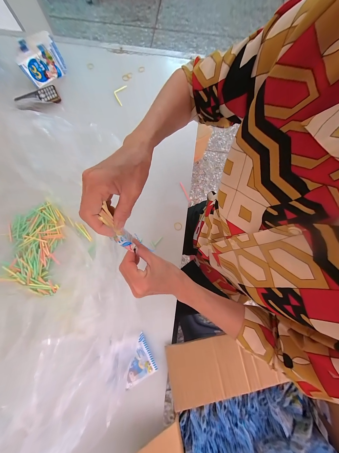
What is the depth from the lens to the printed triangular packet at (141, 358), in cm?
34.4
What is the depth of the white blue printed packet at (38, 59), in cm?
46.2
